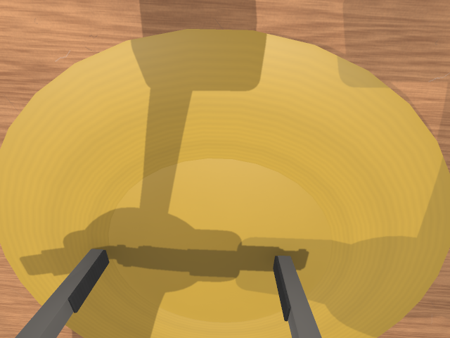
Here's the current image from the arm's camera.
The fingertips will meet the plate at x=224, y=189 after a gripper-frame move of 2 centimeters right, 5 centimeters up and 0 centimeters forward.
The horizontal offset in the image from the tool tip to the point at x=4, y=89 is 8 centimeters left.
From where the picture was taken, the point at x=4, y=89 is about 9 centimeters away.
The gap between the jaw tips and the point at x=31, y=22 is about 14 centimeters.
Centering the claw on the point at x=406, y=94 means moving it 10 centimeters right and 10 centimeters up.
